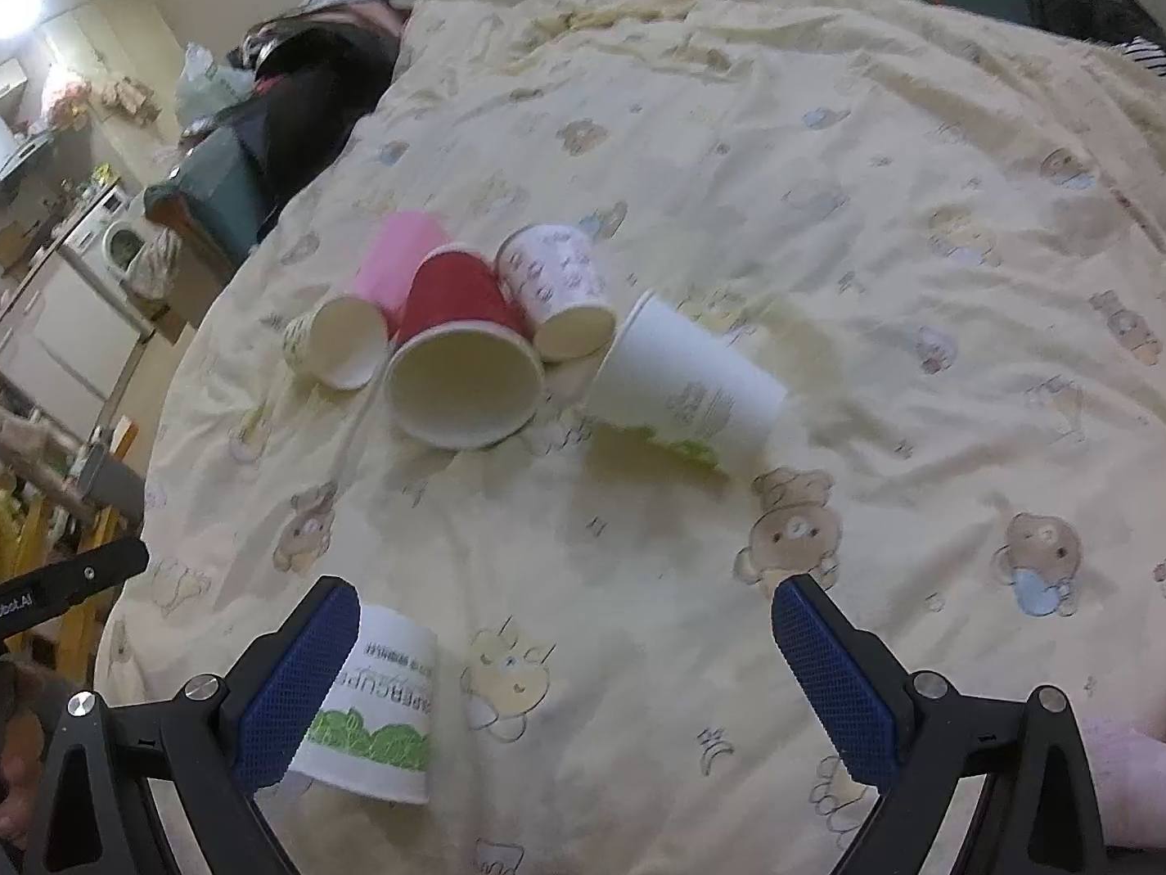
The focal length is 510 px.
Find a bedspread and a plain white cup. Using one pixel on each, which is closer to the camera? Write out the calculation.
Bedspread: at (946, 219), depth ≈ 26.8 cm
Plain white cup: at (668, 382), depth ≈ 21.6 cm
Compare the depths: 21.6 < 26.8
Closer to the camera: plain white cup
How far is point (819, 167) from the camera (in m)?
0.333
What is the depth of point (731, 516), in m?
0.232
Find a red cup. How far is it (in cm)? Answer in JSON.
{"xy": [464, 382], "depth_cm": 26.9}
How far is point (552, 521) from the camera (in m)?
0.259
